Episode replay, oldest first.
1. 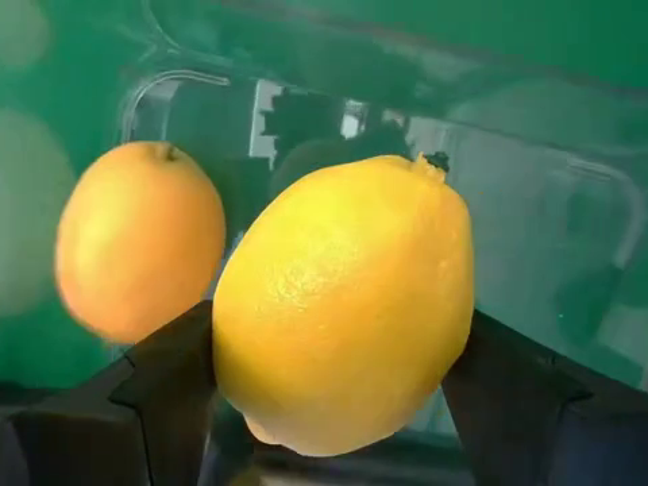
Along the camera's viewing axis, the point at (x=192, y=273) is 15.4 cm out.
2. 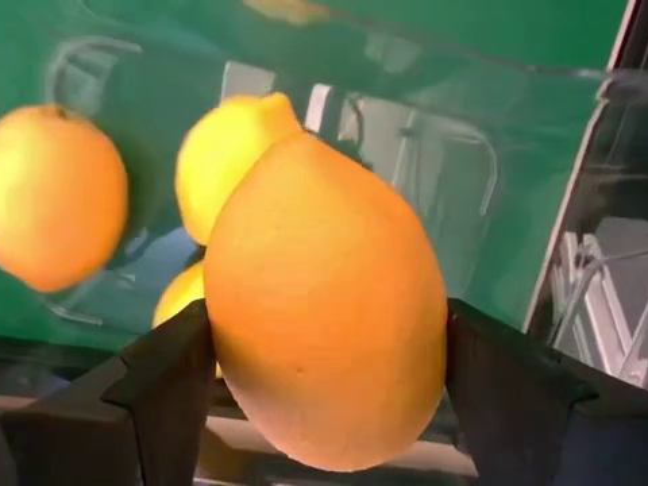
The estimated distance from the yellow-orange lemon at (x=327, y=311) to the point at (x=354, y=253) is 1.2 cm.
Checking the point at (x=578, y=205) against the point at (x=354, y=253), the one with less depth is the point at (x=354, y=253).
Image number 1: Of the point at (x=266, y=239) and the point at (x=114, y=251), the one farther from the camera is the point at (x=114, y=251).
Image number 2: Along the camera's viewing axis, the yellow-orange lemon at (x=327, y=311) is 8.4 cm out.
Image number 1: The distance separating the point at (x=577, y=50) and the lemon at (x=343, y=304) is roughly 17.3 cm.
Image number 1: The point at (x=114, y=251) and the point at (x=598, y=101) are 20.1 cm apart.
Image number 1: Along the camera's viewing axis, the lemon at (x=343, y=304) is 7.5 cm out.
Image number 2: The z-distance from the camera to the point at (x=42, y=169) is 15.2 cm.
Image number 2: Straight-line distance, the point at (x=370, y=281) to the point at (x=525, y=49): 19.5 cm.
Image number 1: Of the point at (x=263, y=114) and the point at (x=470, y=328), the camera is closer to the point at (x=470, y=328).
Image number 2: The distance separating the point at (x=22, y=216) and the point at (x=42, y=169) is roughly 2.0 cm.
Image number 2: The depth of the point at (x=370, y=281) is 8.5 cm.
